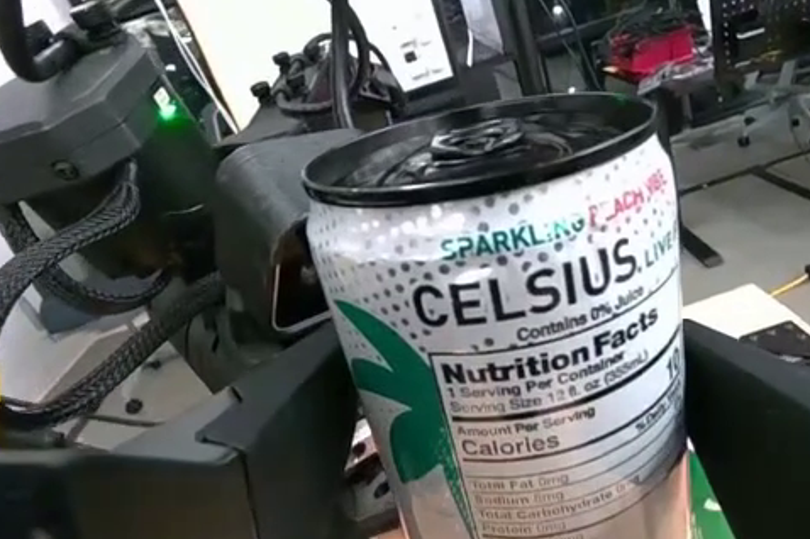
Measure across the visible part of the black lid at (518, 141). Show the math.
Real size ≈ 5.0 cm
Edge pixels: (307, 189), (654, 111)
Size in pixels = √((654 − 307)² + (189 − 111)²) = 356 px
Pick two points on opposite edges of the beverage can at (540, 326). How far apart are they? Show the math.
Real size ≈ 4.9 cm
Edge pixels: (340, 338), (680, 318)
Size in pixels = √((680 − 340)² + (338 − 318)²) = 341 px
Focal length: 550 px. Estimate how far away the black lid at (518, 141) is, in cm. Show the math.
Depth = focal length × real size / size in pixels = 550 × 5.0 / 356 = 7.7 cm
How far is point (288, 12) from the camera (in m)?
2.678
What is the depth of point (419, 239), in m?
0.065
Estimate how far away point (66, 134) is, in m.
0.150
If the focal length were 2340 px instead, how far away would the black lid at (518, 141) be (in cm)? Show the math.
Depth = focal length × real size / size in pixels = 2340 × 5.0 / 356 = 32.9 cm
